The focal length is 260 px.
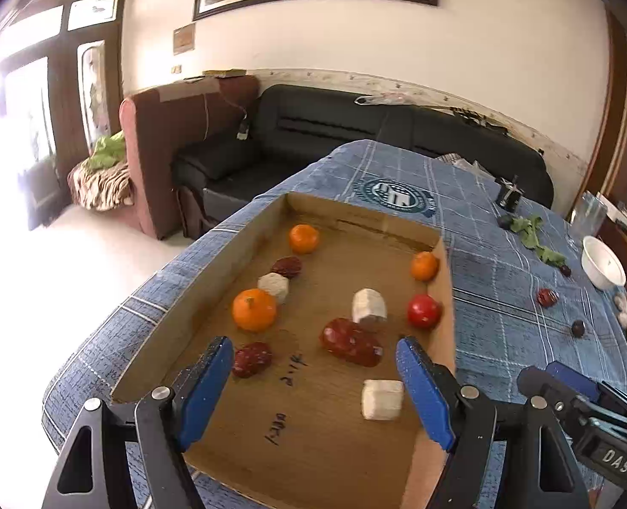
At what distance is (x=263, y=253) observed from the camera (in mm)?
283

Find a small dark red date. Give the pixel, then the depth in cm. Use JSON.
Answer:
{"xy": [252, 360], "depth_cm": 17.0}

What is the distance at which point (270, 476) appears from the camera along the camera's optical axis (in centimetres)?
11.8

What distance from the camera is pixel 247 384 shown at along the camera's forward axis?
16.8 centimetres

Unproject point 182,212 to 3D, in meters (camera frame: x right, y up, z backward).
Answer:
(-0.779, 0.260, -1.411)

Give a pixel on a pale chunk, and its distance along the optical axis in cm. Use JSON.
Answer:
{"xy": [383, 399], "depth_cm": 14.2}

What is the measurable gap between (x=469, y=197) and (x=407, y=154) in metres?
0.222

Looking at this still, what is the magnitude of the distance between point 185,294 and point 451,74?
168.7cm

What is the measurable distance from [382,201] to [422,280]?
18.9 cm

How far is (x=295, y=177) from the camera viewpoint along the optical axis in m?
0.450

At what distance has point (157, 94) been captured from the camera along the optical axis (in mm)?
960

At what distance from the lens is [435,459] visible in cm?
10.8

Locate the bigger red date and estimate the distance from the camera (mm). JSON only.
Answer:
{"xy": [351, 342], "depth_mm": 178}

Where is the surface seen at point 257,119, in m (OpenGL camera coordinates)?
(-0.355, 0.864, -1.481)

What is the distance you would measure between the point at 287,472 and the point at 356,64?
70.84 inches

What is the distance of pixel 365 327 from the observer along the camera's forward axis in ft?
0.681

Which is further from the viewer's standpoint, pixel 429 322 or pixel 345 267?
pixel 345 267

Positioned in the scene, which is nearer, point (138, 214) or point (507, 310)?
point (507, 310)

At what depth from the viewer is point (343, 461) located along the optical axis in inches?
5.12

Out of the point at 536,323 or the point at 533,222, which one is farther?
the point at 533,222

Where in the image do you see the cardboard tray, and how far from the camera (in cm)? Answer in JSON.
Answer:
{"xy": [198, 310], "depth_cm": 20.1}
